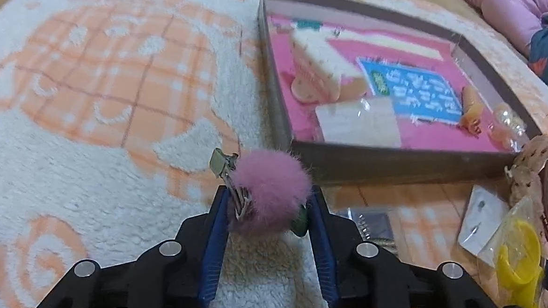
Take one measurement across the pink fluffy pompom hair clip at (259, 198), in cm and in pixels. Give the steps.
True size ≈ 3.2 cm
Edge pixels: (259, 236), (261, 150)
Size in the image = √((261 - 259)² + (236 - 150)²) = 86 px
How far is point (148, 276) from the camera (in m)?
0.06
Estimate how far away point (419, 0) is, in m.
0.56
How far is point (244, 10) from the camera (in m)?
0.31
